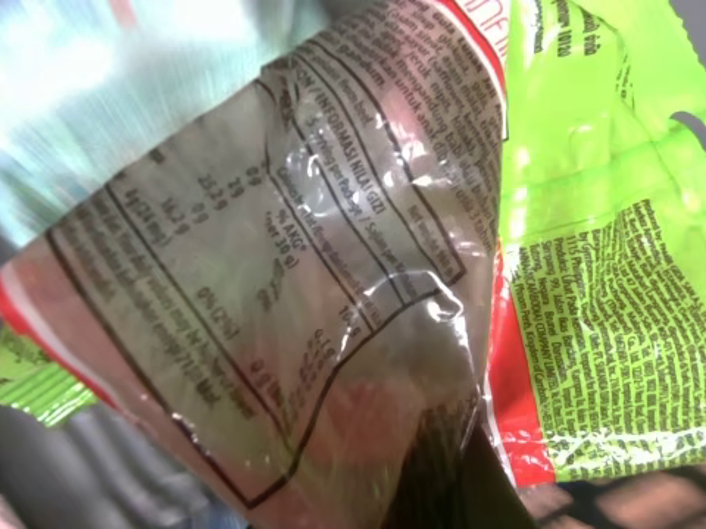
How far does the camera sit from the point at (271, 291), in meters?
0.074 m.
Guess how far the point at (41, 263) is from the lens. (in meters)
0.067 m.
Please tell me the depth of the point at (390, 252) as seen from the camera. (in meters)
0.080 m.
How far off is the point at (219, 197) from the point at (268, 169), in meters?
0.009 m.
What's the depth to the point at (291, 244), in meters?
0.078 m.
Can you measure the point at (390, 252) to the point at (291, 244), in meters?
0.016 m.
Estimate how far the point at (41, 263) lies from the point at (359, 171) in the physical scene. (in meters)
0.048 m.
